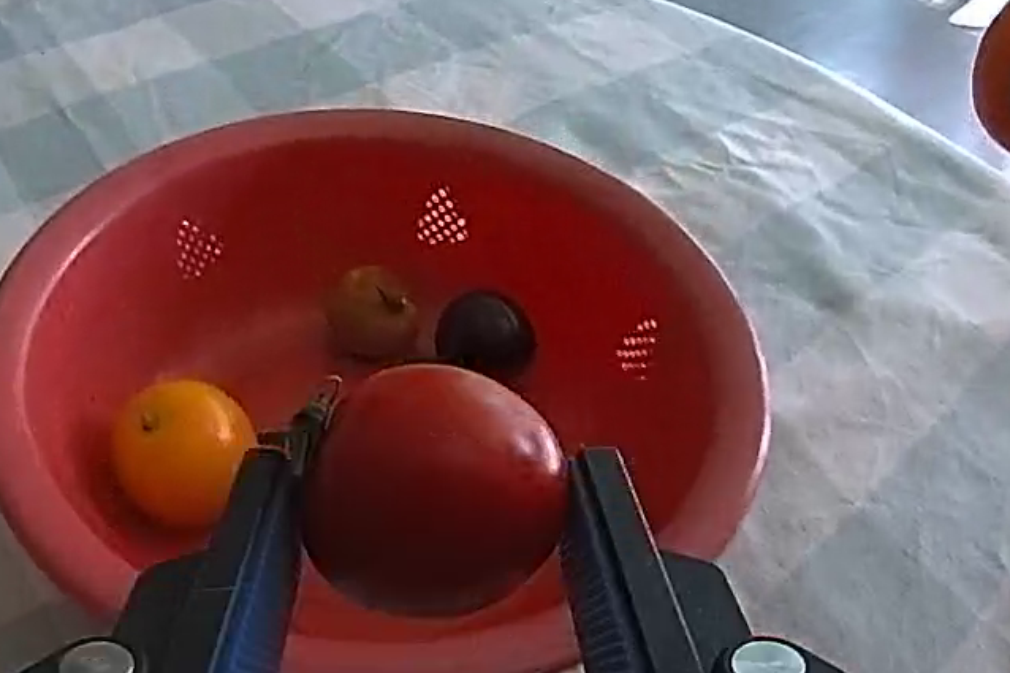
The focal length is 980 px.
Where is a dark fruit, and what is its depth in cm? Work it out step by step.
Location: (485, 330)
Opposite edges: (438, 316), (536, 349)
Span in pixels = sqrt((536 - 438)^2 + (349 - 316)^2) = 103 px
True span: about 3.1 cm
Depth = focal length * true span / span in pixels = 980 * 3.1 / 103 = 29.5 cm
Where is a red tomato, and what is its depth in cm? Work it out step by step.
Location: (434, 509)
Opposite edges: (305, 476), (565, 505)
Span in pixels = sqrt((565 - 305)^2 + (505 - 476)^2) = 262 px
True span: about 3.1 cm
Depth = focal length * true span / span in pixels = 980 * 3.1 / 262 = 11.6 cm
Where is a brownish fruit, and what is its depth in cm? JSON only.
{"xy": [371, 311], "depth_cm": 29.8}
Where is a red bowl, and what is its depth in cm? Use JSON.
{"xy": [141, 311], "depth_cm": 28.2}
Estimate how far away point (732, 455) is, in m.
0.217
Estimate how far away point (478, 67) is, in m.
0.452
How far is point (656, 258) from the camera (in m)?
0.276
